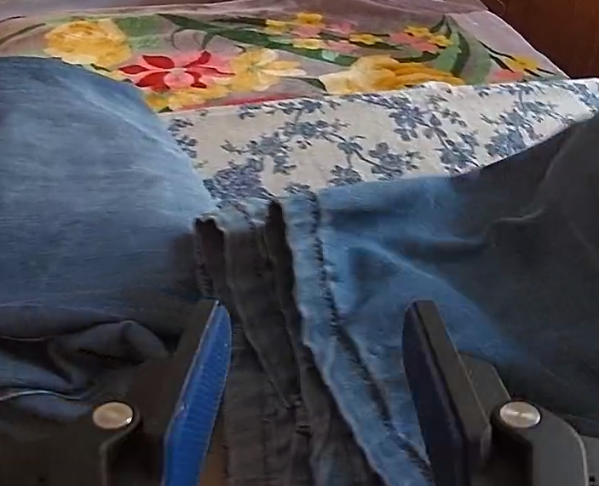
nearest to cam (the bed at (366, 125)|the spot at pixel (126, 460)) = the spot at pixel (126, 460)
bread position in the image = not in the image
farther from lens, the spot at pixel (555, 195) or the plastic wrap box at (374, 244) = not in frame
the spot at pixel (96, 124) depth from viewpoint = 31.7 cm
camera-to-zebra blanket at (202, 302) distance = not in this picture
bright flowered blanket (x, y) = (281, 59)
